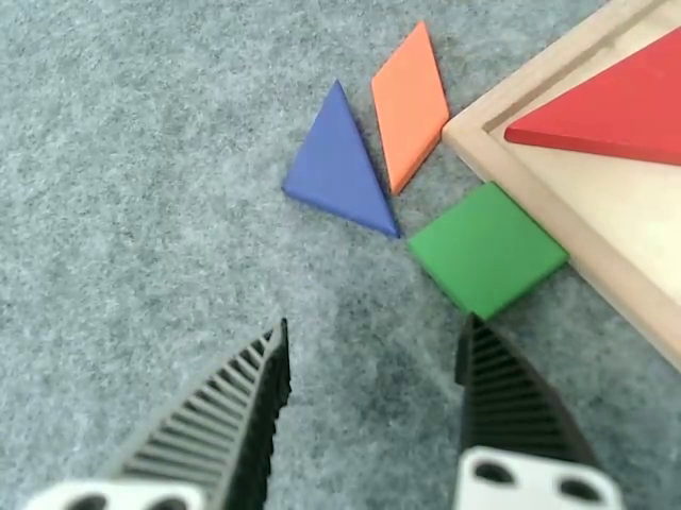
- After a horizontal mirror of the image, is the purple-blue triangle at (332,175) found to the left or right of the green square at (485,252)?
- right
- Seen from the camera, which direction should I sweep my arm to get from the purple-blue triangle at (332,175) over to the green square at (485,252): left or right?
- right
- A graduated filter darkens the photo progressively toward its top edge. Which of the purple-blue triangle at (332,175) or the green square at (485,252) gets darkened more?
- the purple-blue triangle
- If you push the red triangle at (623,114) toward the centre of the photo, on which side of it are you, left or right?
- right
